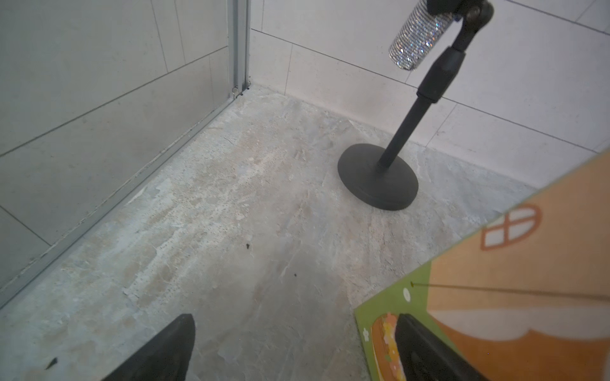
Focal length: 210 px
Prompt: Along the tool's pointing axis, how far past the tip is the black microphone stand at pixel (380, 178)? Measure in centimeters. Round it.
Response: 20 cm along the approach axis.

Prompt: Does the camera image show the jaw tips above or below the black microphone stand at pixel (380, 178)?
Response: In the camera image, the jaw tips are below the black microphone stand at pixel (380, 178).

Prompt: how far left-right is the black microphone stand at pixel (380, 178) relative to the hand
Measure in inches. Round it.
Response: It's 4 in right.

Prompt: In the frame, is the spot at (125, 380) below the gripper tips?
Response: Yes.

